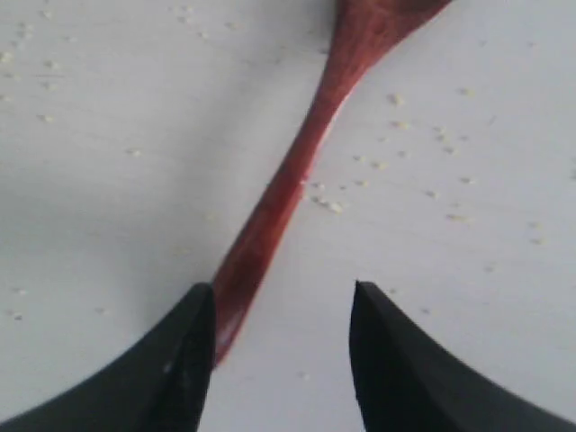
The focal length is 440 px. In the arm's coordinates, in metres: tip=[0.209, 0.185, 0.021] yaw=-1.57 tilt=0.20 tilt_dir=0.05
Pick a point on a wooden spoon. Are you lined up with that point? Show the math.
Wooden spoon: pixel (371, 26)
Going straight down, the gripper lands at: (283, 277)
Offset right in the picture: about 0.025 m
Offset up in the picture: about 0.082 m
Picture right, in the arm's axes = (cos(yaw), sin(yaw)) = (cos(-1.57), sin(-1.57)) = (0.001, -1.000)
Picture up, in the arm's axes = (-sin(yaw), cos(yaw)) = (1.000, 0.001)
Move = offset right * picture right + offset up * picture up = 0.025 * (0.001, -1.000) + 0.082 * (1.000, 0.001) = (0.082, -0.025) m
Target = tip + move = (0.209, 0.185) + (0.082, -0.025) = (0.291, 0.160) m
Distance to move = sqrt(0.082^2 + (-0.025)^2) = 0.086 m
Lined up (within 0.02 m)? 0.086 >= 0.02, so no
